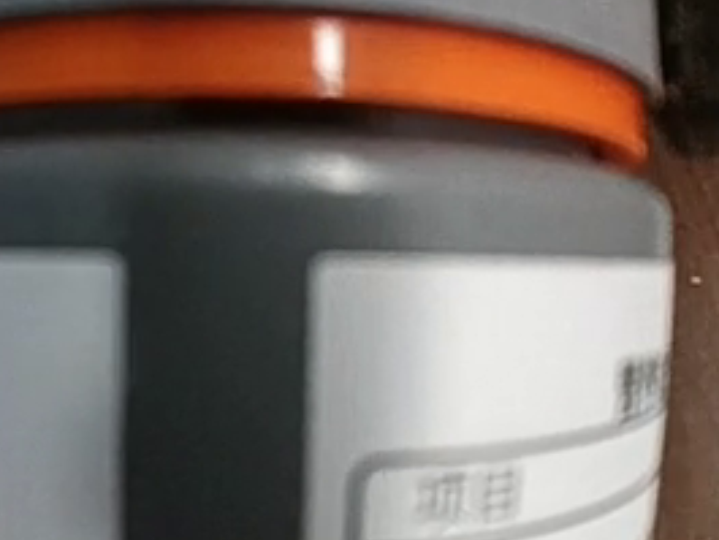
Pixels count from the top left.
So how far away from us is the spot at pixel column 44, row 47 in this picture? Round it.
About 4 centimetres

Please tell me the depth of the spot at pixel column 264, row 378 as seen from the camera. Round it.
About 4 centimetres

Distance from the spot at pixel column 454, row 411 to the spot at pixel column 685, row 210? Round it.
About 37 centimetres

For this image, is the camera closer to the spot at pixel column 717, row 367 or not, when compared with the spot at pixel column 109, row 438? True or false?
False

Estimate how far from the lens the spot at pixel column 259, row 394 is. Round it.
About 4 centimetres

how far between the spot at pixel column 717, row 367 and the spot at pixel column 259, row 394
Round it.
About 34 centimetres

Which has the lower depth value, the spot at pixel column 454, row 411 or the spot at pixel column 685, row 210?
The spot at pixel column 454, row 411

